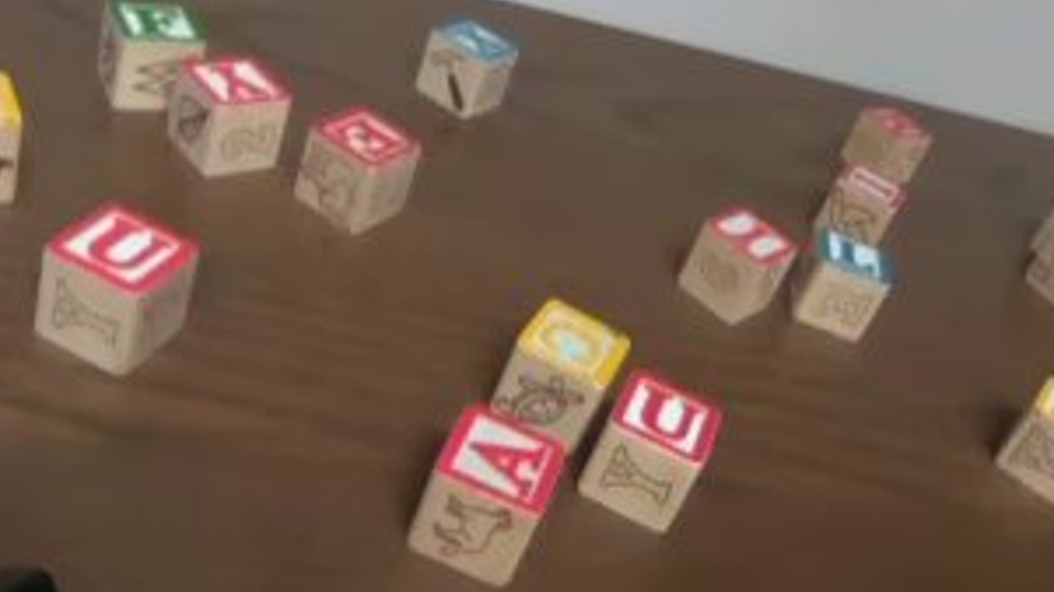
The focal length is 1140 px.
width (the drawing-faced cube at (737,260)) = 0.034 meters.
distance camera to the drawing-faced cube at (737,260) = 0.437 meters.
